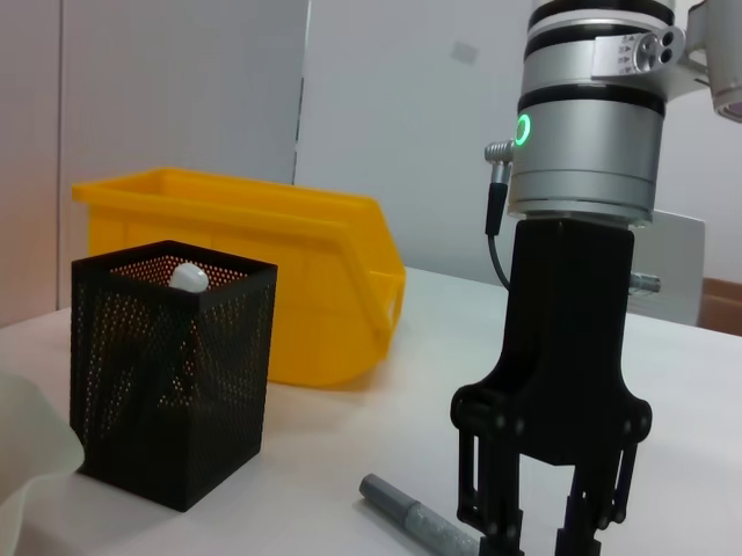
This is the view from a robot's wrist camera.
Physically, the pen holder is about 0.138 metres in length.
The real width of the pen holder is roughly 0.099 metres.
